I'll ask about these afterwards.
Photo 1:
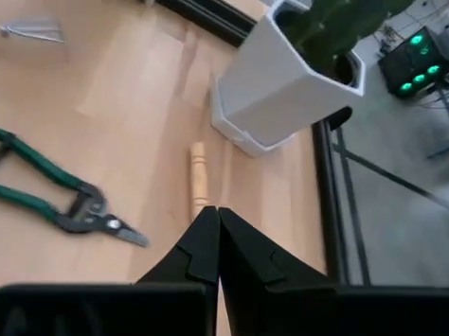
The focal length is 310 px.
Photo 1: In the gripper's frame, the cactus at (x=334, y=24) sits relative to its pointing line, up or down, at 83 mm up.
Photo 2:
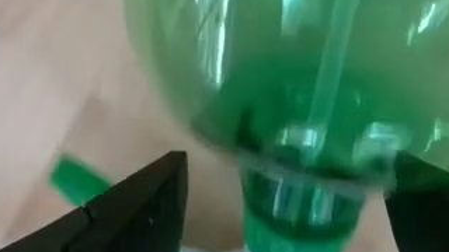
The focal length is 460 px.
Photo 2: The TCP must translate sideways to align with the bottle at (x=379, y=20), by 30 mm right.
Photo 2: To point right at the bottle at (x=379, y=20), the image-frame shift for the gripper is up.
